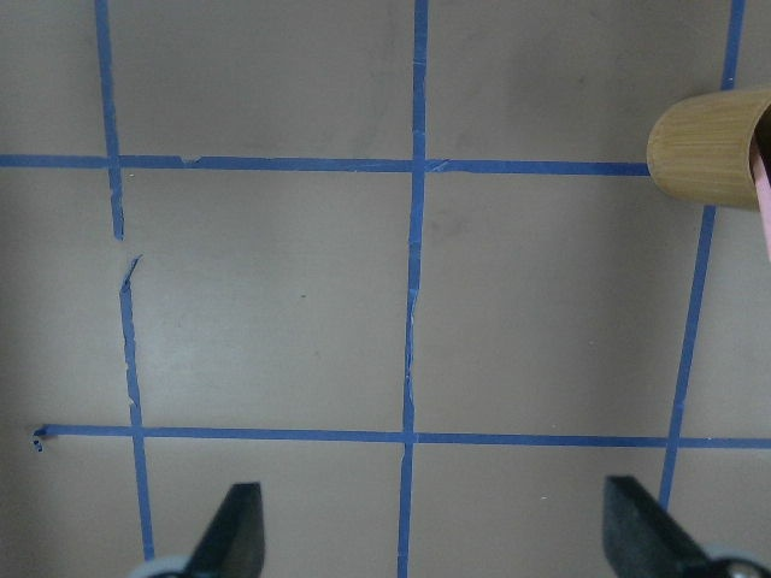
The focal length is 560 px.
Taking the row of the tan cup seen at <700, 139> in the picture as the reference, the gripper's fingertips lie below it.
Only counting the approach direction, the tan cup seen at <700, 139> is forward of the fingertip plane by 8.8 in.
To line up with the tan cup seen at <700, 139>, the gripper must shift right.
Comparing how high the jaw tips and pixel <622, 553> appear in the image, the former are higher.
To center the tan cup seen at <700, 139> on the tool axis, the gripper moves 7.6 in to the right and 5.2 in up.
